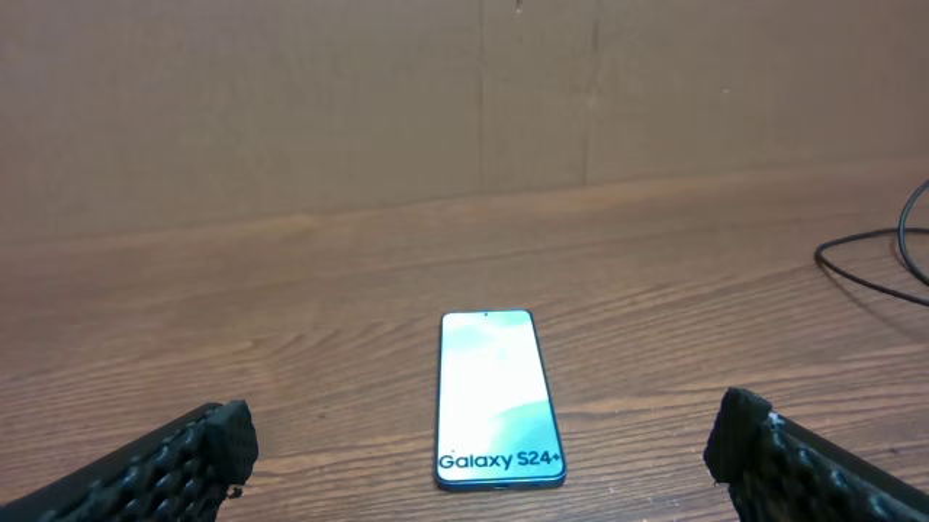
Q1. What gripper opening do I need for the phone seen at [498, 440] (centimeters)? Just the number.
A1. 7.3

